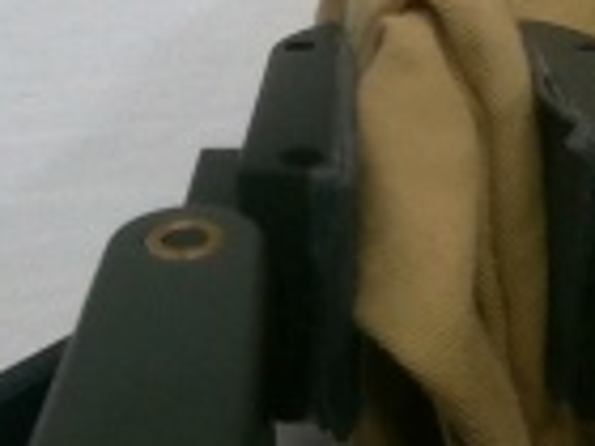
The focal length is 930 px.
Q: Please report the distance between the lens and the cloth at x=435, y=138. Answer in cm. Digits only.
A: 8
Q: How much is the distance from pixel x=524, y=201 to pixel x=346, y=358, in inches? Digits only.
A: 1
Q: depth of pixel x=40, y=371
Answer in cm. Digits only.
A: 7
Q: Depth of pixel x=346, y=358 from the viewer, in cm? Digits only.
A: 8
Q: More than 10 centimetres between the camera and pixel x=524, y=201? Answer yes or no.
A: no
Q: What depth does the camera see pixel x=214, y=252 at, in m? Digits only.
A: 0.07
